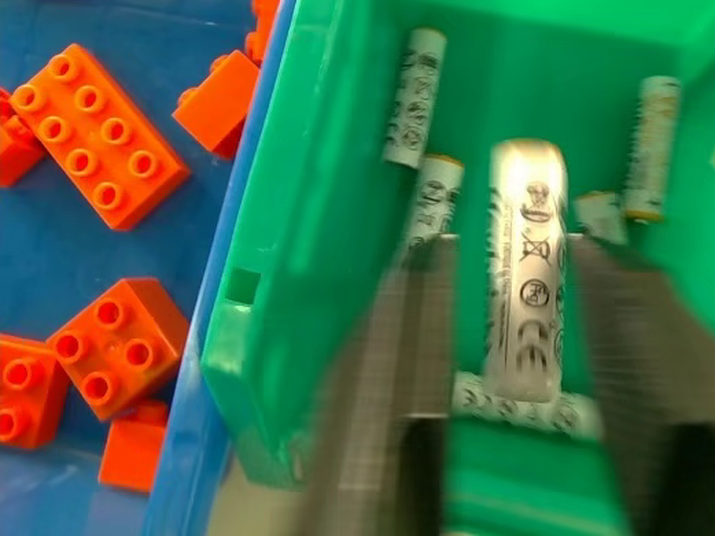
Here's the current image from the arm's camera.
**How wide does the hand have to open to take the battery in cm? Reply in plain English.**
In reality, the battery is 1.3 centimeters wide.

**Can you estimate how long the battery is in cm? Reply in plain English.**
Measured along its longest side, the battery is about 5.0 centimeters.

